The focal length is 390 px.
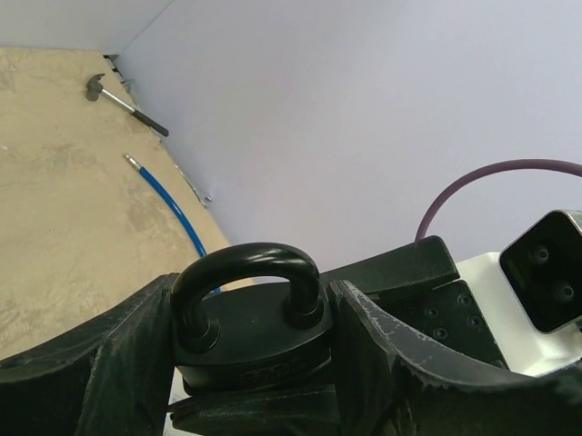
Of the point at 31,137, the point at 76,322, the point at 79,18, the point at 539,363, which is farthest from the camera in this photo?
the point at 79,18

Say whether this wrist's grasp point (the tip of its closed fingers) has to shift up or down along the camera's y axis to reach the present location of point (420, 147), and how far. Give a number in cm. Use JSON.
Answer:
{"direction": "up", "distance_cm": 14.3}

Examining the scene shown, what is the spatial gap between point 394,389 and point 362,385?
0.025m

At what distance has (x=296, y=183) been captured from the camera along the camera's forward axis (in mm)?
747

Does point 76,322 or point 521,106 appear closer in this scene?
point 76,322

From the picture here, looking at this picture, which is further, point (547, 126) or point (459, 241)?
point (459, 241)

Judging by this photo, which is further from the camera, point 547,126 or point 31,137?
point 547,126

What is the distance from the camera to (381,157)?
2.257ft

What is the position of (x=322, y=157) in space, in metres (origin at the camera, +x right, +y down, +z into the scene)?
(0.056, -0.110, 0.717)

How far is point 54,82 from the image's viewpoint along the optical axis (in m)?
0.577

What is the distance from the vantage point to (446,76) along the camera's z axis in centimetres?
62.0

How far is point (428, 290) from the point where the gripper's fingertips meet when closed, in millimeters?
83

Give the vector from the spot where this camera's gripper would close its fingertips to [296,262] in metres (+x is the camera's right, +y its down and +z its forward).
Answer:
(0.014, -0.014, -0.049)

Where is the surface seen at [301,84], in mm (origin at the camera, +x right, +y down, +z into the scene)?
(18, -232, 684)

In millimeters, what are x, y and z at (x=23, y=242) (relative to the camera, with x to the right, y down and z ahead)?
(-307, 28, 434)

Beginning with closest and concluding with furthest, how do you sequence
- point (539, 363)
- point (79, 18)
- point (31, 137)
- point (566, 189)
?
1. point (539, 363)
2. point (31, 137)
3. point (79, 18)
4. point (566, 189)

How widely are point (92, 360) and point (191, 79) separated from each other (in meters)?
0.744

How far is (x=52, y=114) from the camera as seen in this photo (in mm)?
549

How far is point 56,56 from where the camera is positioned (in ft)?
1.987

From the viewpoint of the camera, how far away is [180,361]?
0.113 meters

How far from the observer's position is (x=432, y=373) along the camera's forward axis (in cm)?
6.1

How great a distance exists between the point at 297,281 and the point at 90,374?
0.177ft

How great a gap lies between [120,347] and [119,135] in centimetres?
64.1

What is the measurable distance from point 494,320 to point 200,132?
0.682 m

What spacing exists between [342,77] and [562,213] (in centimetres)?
54.8

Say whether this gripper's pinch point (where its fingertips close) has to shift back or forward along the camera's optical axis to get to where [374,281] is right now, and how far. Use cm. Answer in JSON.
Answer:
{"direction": "forward", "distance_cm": 2.9}

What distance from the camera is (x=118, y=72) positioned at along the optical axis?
0.765 meters
